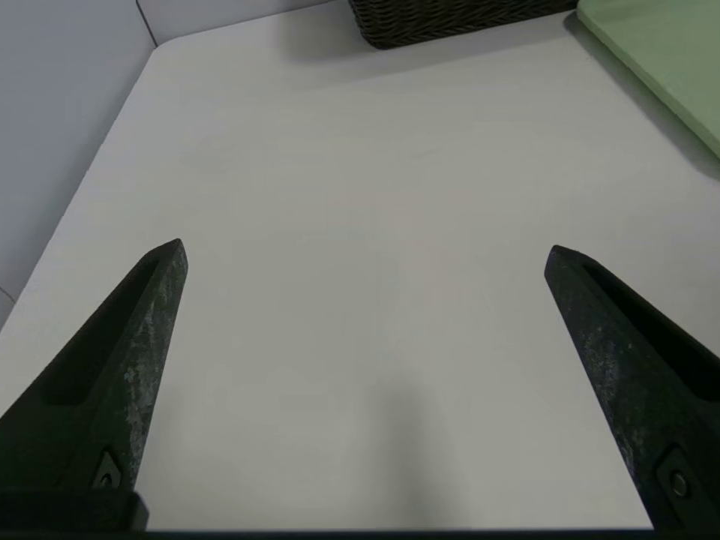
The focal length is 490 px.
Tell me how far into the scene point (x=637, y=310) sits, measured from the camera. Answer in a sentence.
From the viewpoint of this photo, point (x=637, y=310) is 9.8 cm away.

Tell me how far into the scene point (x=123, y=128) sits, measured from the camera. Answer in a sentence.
From the viewpoint of this photo, point (x=123, y=128) is 43.2 cm away.

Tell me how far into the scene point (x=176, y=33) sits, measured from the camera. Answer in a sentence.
From the viewpoint of this photo, point (x=176, y=33) is 56.7 cm away.

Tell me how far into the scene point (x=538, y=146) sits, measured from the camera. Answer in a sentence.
From the viewpoint of this photo, point (x=538, y=146) is 31.3 cm away.

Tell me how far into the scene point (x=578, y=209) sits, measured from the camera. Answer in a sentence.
From the viewpoint of this photo, point (x=578, y=209) is 27.0 cm away.

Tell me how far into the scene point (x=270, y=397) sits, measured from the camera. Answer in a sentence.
From the viewpoint of this photo, point (x=270, y=397) is 22.0 cm away.

